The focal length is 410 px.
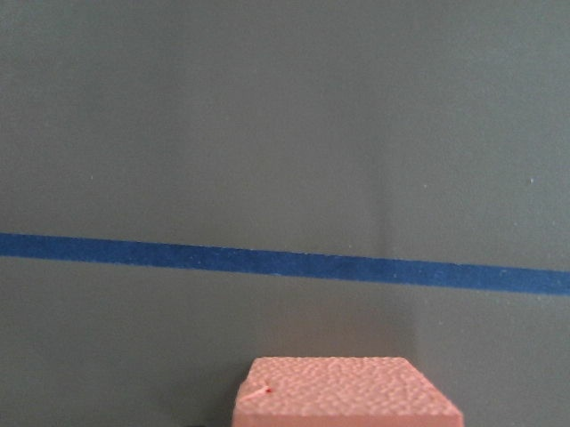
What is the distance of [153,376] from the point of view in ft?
0.547

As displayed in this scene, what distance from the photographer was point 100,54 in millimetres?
182

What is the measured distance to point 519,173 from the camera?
6.68 inches

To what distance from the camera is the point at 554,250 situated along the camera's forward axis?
166 mm

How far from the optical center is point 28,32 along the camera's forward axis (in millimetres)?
185

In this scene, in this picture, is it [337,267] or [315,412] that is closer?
[315,412]

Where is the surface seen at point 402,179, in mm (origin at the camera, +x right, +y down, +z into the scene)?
(48, -15, 171)

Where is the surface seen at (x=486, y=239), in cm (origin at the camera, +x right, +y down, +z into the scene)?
(8.1, 1.0, 16.7)

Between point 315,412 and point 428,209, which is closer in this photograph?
point 315,412

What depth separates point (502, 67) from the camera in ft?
0.572

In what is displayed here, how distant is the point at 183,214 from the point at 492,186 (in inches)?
5.03

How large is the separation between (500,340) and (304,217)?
92mm

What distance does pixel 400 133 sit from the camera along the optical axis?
173 millimetres

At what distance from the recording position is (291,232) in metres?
0.170

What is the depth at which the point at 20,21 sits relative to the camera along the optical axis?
7.30 inches

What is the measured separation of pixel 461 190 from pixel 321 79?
7.5cm

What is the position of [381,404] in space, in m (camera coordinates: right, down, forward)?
(0.028, 0.056, 0.122)

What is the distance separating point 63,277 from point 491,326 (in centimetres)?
17.5

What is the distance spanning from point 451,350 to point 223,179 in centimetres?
11.5

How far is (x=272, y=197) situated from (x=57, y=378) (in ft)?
0.374
